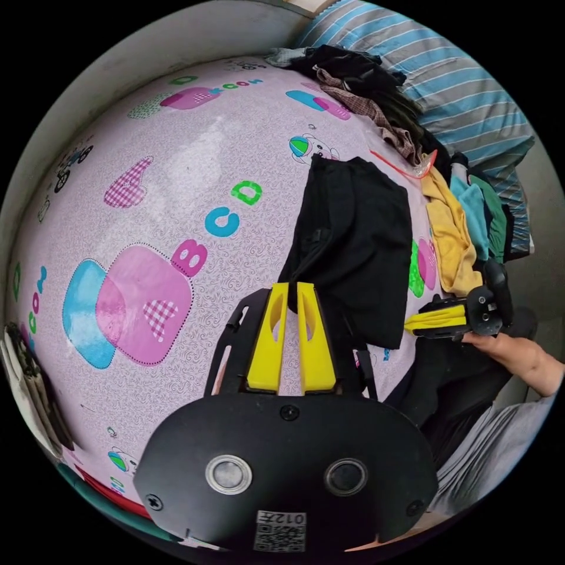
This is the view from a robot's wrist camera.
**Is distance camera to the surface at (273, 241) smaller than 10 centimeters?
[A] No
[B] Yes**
[A]

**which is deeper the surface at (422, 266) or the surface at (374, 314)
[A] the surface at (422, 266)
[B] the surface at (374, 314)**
[A]

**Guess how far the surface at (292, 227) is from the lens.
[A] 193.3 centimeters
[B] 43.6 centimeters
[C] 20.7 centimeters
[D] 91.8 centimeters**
[C]

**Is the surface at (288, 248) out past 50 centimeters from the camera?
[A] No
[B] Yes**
[A]

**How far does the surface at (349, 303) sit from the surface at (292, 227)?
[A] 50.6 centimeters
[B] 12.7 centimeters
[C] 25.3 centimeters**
[B]

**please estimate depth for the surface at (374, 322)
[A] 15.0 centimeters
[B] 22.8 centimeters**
[B]

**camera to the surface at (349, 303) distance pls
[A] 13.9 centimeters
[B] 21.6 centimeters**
[B]

